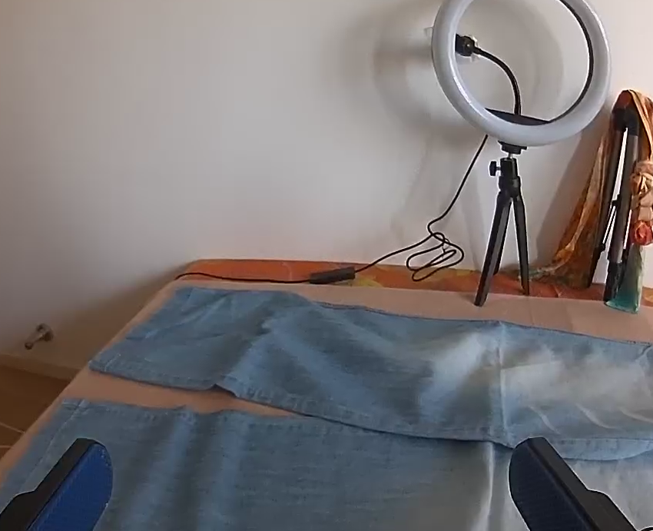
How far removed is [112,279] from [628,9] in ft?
3.482

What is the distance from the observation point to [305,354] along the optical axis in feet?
1.678

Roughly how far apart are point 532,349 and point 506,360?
5.4 centimetres

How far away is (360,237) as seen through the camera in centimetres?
77.4

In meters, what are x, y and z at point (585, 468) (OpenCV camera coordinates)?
(0.233, 0.175, 0.346)

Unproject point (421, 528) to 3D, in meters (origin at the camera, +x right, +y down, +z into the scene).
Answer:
(0.073, 0.196, 0.312)

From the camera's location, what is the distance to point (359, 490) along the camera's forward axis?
0.349 m

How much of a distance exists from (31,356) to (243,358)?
89.5 cm

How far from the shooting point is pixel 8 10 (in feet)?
2.278

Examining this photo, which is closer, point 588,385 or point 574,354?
point 588,385

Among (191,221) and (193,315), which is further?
(191,221)

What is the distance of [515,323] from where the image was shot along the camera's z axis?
59.2 centimetres

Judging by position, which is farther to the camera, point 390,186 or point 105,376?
point 390,186

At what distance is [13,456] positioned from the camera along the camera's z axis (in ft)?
1.230

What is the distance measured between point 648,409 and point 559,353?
0.139 meters

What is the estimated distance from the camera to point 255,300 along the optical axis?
63.8cm

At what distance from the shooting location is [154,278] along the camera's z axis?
0.881 meters
